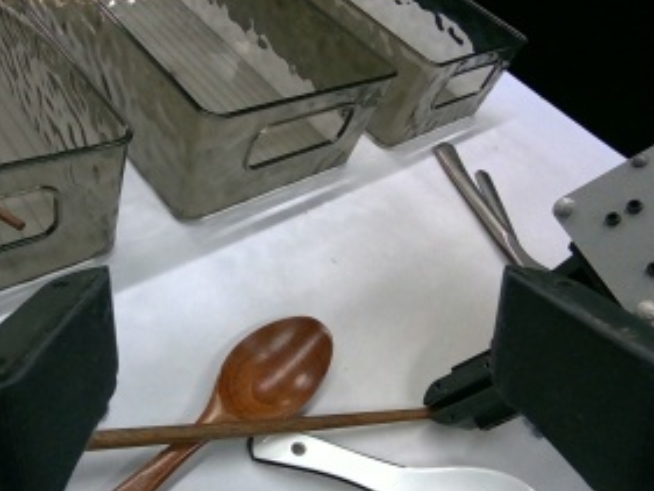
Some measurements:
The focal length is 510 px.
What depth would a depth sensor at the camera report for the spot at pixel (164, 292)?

approx. 25.0 centimetres

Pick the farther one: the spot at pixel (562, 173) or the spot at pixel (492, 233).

the spot at pixel (562, 173)

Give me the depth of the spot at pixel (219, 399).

approx. 21.3 centimetres

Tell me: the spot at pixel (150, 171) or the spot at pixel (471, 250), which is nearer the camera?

the spot at pixel (150, 171)

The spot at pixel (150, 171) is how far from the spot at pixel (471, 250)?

approx. 22.5 centimetres

